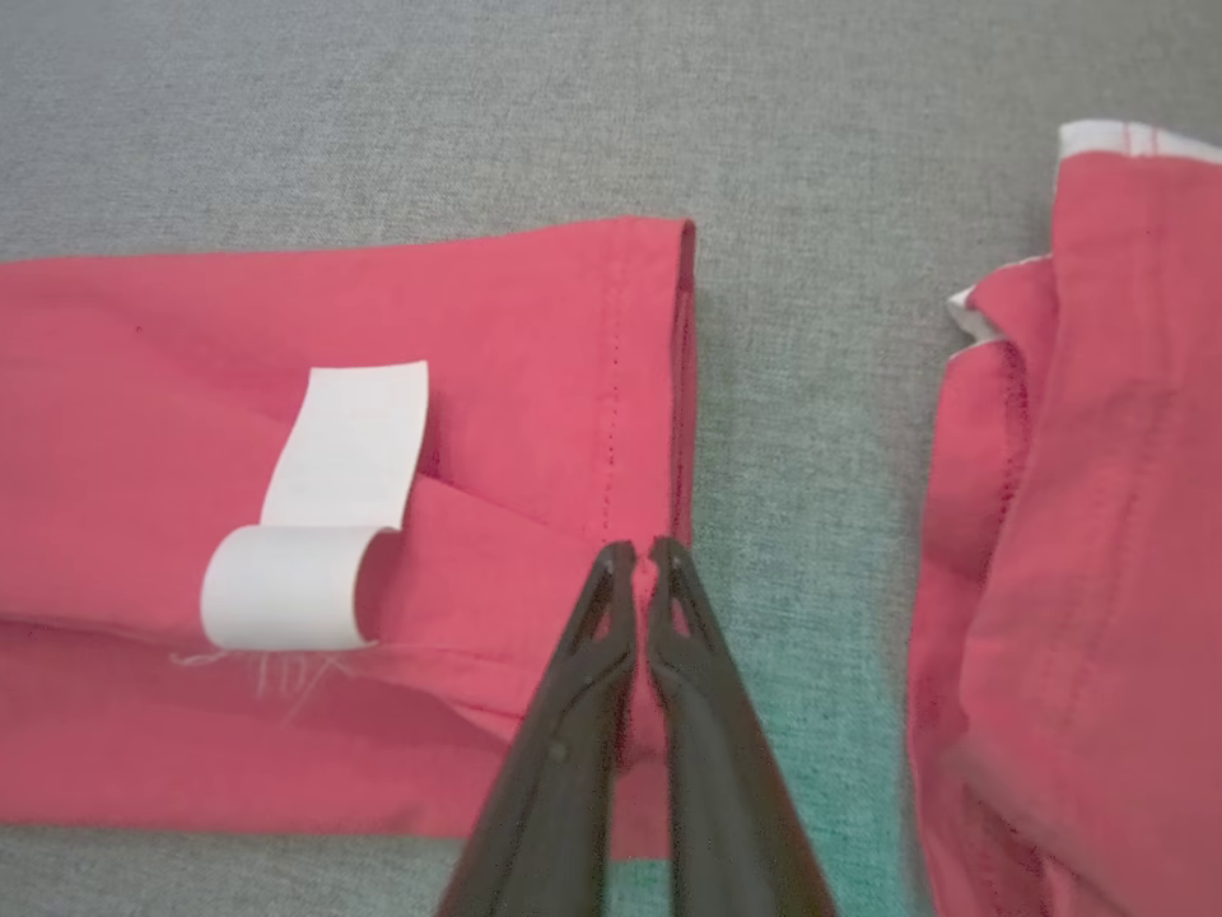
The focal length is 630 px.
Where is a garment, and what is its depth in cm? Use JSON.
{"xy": [57, 396], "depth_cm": 13.1}
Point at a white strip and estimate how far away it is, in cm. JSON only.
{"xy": [284, 564], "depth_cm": 9.7}
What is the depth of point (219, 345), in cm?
14.0
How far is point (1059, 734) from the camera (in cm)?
9.4
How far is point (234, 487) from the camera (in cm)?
11.7
